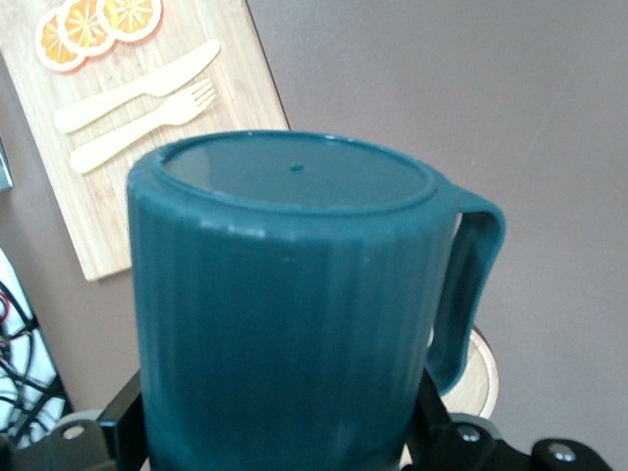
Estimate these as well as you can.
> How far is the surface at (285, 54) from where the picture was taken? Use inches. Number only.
15.7
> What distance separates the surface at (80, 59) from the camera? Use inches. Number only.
15.9
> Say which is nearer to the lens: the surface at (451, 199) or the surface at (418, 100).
surface at (451, 199)
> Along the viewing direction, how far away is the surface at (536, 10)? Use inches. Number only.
14.3
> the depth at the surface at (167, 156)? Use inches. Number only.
4.1
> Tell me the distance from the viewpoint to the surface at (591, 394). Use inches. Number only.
15.8
